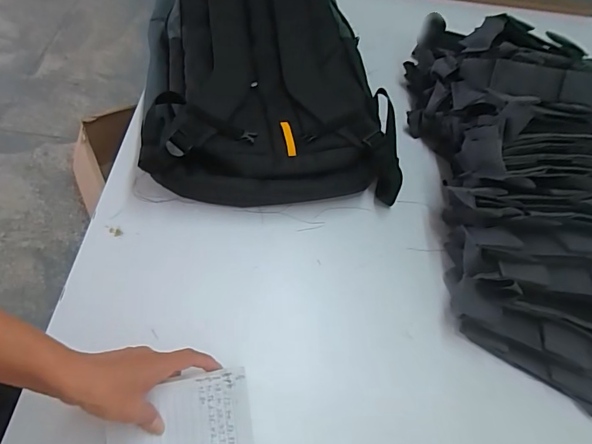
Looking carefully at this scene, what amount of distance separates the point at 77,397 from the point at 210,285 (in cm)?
21.4

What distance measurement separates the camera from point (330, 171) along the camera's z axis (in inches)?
22.03

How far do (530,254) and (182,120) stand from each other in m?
0.44

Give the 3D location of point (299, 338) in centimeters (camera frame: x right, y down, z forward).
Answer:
(0.1, 13.6, 50.4)

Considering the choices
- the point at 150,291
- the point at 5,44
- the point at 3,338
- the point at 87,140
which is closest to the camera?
the point at 3,338

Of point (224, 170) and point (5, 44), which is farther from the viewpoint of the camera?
point (5, 44)

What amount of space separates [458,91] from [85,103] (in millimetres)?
1733

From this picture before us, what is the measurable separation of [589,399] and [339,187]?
35.7 cm

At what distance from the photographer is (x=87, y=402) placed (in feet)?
1.06

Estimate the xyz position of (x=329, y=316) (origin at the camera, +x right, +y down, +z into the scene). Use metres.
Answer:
(0.037, 0.114, 0.522)

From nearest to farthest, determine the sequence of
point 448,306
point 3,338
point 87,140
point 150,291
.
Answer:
point 3,338
point 150,291
point 448,306
point 87,140

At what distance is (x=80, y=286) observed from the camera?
474mm

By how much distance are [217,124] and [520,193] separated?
373 mm

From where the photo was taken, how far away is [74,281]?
0.47m

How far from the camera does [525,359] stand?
1.680 ft

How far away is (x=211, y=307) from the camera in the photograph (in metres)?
0.50

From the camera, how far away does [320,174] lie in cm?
55.7

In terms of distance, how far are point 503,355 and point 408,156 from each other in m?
0.30

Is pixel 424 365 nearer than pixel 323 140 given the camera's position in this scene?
Yes

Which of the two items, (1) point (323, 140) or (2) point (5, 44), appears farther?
(2) point (5, 44)

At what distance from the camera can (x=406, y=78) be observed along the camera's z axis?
75.8 centimetres

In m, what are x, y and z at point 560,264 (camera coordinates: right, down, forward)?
(0.296, 0.046, 0.516)

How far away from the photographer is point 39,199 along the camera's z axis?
146.0 centimetres
